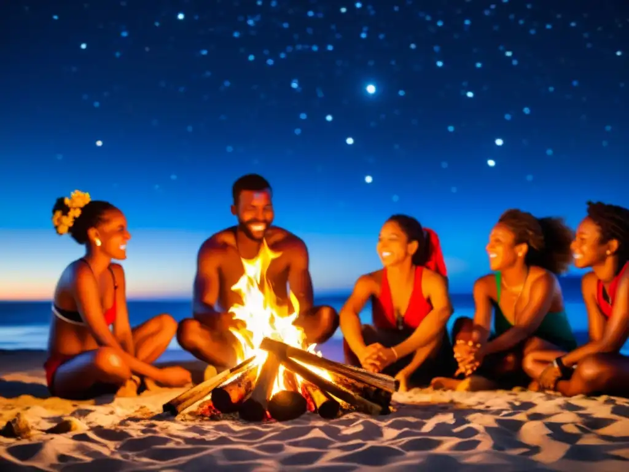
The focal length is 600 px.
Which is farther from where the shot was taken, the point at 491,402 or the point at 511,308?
the point at 511,308

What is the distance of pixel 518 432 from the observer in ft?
11.5

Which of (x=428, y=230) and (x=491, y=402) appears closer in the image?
(x=491, y=402)

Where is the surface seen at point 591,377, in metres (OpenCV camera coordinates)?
(2.12, 1.08, 4.59)

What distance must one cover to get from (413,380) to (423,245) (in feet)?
4.21

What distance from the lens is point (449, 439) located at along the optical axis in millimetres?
3359

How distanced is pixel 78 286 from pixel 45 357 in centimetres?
491

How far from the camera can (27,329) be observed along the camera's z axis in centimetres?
1844

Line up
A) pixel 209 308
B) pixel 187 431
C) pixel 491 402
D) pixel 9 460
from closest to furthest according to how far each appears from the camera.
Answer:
1. pixel 9 460
2. pixel 187 431
3. pixel 491 402
4. pixel 209 308

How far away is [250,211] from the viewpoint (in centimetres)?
570

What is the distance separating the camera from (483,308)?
5.66 metres

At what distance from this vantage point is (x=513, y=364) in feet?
17.8

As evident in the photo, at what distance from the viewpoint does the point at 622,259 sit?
16.0 feet

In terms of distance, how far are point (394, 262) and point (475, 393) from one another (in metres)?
1.35

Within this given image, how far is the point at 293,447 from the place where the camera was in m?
3.27

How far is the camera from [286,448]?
3271mm

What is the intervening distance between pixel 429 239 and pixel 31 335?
13040 mm

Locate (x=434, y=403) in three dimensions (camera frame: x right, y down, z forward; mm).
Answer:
(931, 1297, 4656)

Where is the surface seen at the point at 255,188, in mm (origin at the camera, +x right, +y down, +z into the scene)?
(-565, -454, 5723)

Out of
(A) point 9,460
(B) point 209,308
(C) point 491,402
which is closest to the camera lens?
(A) point 9,460

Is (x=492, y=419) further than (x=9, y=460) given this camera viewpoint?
Yes

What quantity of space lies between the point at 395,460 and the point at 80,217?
12.1ft

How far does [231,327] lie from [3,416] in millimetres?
1742
